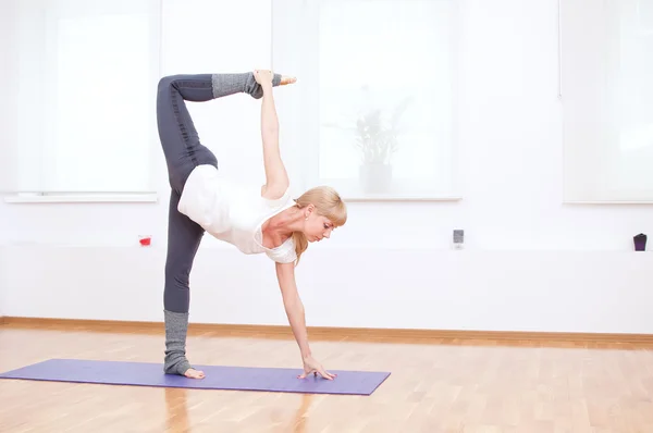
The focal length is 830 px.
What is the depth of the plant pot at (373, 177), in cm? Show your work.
Opposite edges: (359, 177), (391, 177)
Real size ~ 20.9 cm
Size in the image = 391 - 359 = 32 px
Depth = focal length * real size / size in the image = 830 * 20.9 / 32 = 542.1 cm
